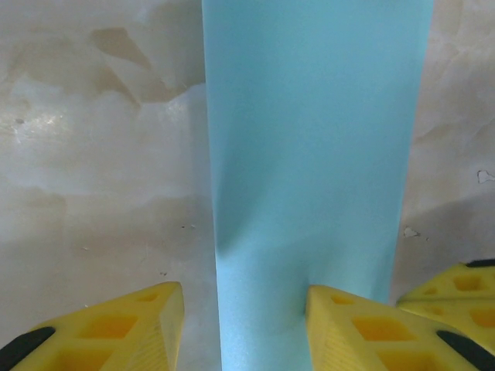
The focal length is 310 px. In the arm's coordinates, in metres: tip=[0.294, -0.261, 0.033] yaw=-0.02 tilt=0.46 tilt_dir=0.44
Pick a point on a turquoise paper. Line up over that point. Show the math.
Turquoise paper: pixel (313, 79)
Where the gripper would land: (233, 282)
Gap right in the image ≈ 0.027 m
Gap up in the image ≈ 0.066 m
Image right, in the arm's axes = (cos(yaw), sin(yaw)) = (cos(-0.02), sin(-0.02)) = (1.000, -0.020)
Image up, in the arm's axes = (-sin(yaw), cos(yaw)) = (0.020, 1.000)
Move = gap right × image right + gap up × image up = 0.027 × (1.000, -0.020) + 0.066 × (0.020, 1.000) = (0.028, 0.065) m
Goal = tip + move = (0.294, -0.261) + (0.028, 0.065) = (0.322, -0.196) m
Length of the move = √(0.028² + 0.065²) = 0.071 m
Lined up to begin with (within 0.02 m)? 0.071 ≥ 0.02, so no
